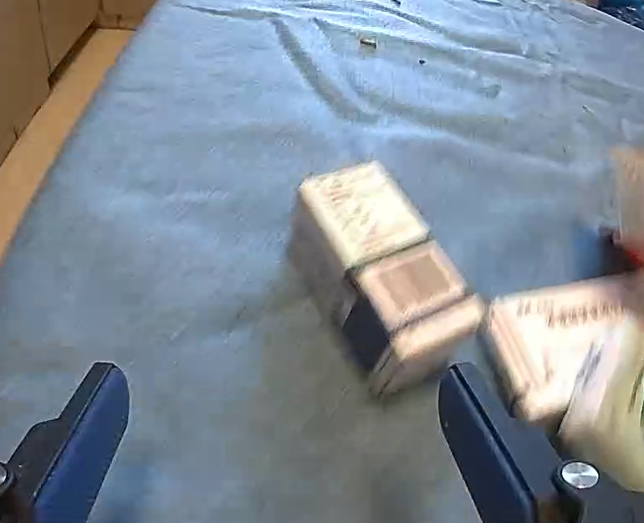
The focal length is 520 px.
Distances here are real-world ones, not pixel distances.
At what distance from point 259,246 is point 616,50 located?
17.53 inches

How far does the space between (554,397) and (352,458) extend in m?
0.079

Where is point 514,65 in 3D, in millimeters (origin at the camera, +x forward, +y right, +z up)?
(348, 148, 145)

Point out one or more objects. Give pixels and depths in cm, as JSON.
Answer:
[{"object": "green-and-white packet", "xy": [635, 414], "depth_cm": 16.2}, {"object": "white carton", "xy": [376, 276], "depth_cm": 16.8}, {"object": "grey-blue table", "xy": [255, 145], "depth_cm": 24.1}]

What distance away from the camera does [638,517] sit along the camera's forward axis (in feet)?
0.217

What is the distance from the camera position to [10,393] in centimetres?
14.8

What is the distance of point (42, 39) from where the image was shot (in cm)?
111.4

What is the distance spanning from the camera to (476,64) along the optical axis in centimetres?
33.4

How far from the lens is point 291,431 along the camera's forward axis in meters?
0.166

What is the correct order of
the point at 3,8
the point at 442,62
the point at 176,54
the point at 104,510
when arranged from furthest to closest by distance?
1. the point at 3,8
2. the point at 442,62
3. the point at 176,54
4. the point at 104,510

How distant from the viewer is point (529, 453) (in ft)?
0.277

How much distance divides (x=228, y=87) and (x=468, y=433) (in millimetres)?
224

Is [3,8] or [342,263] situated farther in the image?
[3,8]

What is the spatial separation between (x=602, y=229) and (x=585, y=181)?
0.040 meters

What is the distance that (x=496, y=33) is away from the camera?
375 mm

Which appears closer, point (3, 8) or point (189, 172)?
point (189, 172)

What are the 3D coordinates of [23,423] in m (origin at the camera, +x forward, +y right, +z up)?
(0.144, -0.098, -0.056)

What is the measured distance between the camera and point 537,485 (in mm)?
76
